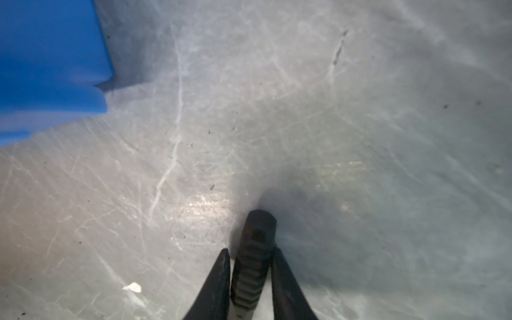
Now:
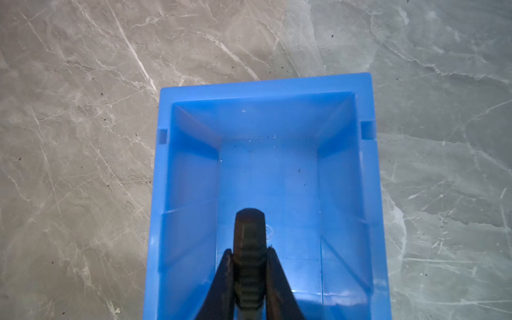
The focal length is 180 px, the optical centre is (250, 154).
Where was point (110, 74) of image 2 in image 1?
out of view
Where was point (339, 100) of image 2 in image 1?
out of view
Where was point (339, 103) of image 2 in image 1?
out of view
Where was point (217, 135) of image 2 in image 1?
out of view
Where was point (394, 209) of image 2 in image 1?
out of view
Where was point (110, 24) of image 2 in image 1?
out of view
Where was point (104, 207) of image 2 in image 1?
out of view
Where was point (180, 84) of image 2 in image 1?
out of view
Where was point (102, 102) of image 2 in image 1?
out of view
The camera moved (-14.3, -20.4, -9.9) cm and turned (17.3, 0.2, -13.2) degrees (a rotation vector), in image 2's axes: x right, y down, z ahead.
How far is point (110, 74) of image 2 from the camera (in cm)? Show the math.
In image 1: out of view, so can't triangulate
Depth by eye ≈ 28.8 cm
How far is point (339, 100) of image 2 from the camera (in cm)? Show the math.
In image 1: out of view, so can't triangulate
Depth by eye ≈ 13.0 cm
